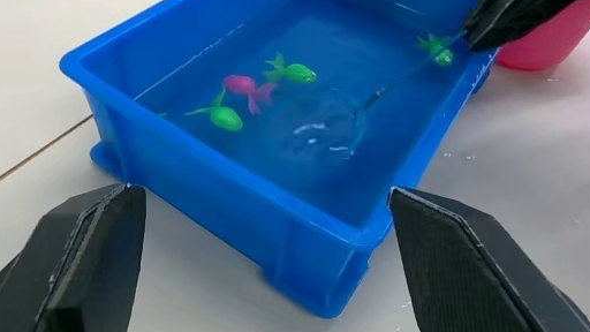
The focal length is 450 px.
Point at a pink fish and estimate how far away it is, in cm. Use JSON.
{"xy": [239, 83], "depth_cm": 29.5}
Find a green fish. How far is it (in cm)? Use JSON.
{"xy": [436, 45], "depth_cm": 35.0}
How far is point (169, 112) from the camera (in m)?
0.279
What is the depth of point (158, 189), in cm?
24.6
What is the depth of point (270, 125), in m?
0.279
